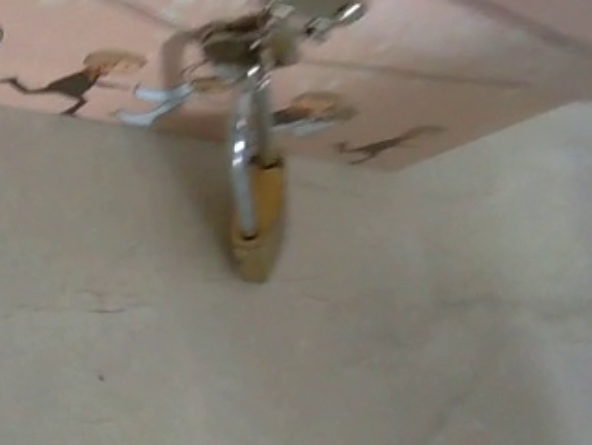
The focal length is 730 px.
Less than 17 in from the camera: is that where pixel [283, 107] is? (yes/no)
yes
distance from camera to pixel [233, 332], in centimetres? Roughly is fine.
around 20 cm
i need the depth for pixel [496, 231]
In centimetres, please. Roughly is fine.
around 30 cm
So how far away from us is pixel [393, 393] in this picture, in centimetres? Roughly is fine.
around 24 cm
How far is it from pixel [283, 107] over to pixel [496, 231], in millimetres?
around 141 mm
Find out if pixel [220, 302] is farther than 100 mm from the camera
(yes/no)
yes
